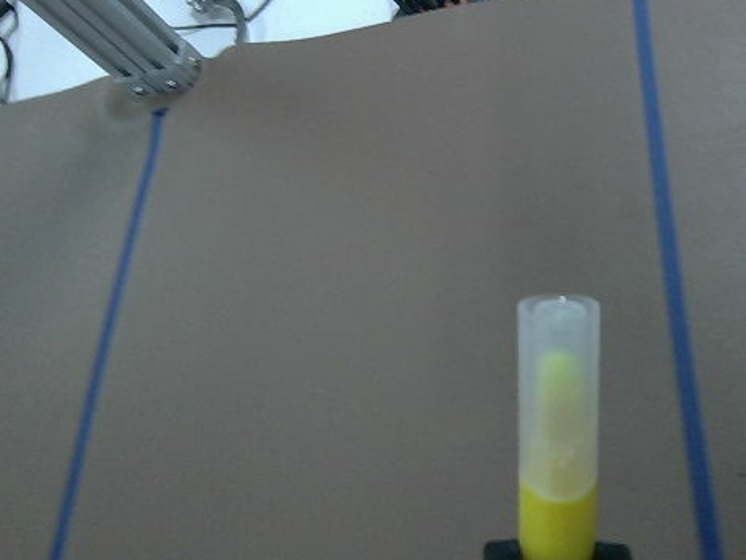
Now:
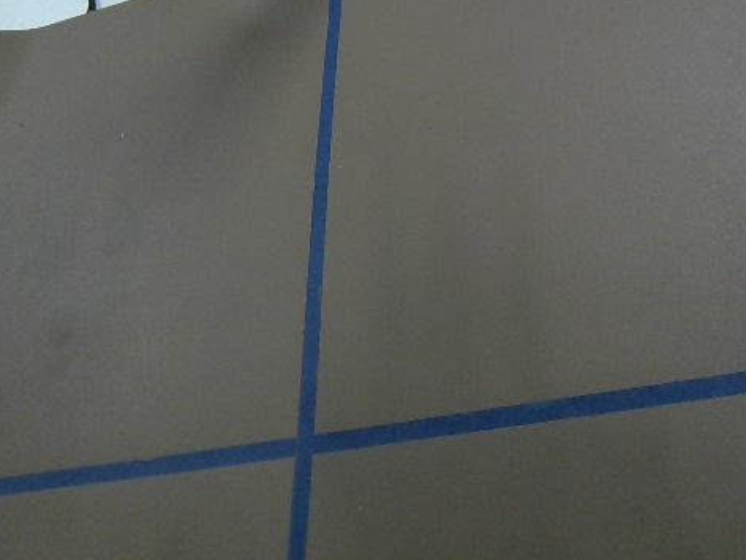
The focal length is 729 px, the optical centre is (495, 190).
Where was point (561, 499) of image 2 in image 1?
out of view
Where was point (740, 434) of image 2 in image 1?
out of view
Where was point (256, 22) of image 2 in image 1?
[89, 151]
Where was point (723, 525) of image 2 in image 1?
out of view
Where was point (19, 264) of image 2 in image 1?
out of view
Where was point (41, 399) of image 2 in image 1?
out of view
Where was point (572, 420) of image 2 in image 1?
out of view
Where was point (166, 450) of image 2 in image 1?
out of view
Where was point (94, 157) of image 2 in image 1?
out of view
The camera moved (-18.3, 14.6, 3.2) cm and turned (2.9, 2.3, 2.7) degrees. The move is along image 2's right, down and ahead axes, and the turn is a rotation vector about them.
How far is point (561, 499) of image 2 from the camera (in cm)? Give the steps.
Same point in image 1: out of view, so can't triangulate
Depth by eye ≈ 33.3 cm
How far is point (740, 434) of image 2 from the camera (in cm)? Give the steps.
Same point in image 1: out of view, so can't triangulate
Depth by eye ≈ 32.5 cm
